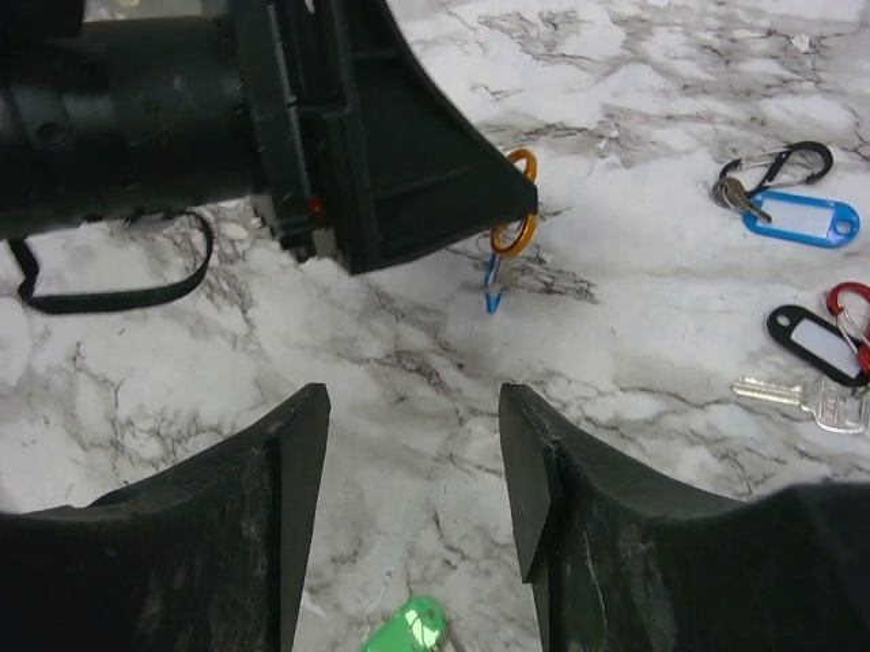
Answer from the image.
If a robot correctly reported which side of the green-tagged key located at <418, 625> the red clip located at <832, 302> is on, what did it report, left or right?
right
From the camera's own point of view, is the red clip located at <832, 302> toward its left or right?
right
